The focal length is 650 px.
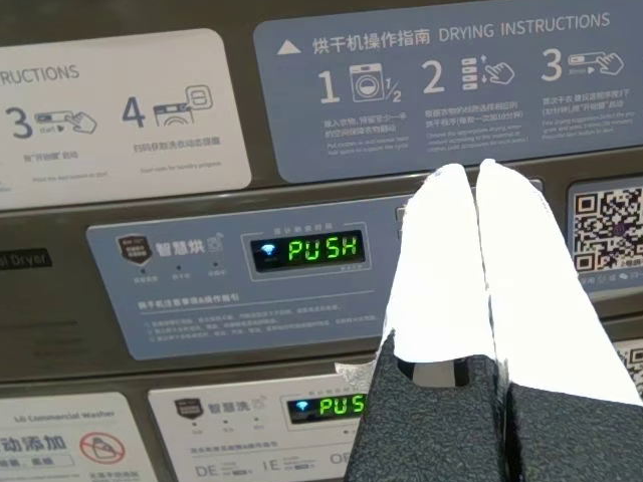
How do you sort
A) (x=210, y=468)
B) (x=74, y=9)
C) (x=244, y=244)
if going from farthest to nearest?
1. (x=210, y=468)
2. (x=244, y=244)
3. (x=74, y=9)

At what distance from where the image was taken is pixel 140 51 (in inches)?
14.38

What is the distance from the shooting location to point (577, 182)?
0.392 m

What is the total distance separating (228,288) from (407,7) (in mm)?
208

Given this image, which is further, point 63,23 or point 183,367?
point 183,367

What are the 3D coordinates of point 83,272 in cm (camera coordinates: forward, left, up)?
(44.2, 14.6, -1.9)

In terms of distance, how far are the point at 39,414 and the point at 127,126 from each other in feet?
0.806

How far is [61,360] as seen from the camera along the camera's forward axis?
0.483 m

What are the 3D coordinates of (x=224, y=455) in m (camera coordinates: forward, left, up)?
(0.519, 0.070, -0.160)

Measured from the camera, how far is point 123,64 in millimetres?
370

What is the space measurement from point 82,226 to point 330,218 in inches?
5.85

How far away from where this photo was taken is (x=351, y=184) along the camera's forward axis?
396mm

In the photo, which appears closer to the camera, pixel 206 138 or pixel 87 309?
pixel 206 138

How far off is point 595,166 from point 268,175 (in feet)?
0.649

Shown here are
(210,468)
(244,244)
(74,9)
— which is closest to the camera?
(74,9)

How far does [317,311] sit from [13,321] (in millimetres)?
199

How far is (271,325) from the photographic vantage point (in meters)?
0.451

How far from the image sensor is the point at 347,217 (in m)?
0.407

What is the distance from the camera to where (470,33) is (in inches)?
13.70

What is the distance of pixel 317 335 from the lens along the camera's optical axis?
454 mm

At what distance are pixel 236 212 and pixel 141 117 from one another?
0.076m

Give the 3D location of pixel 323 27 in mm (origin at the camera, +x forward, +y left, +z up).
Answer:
(351, -2, 114)
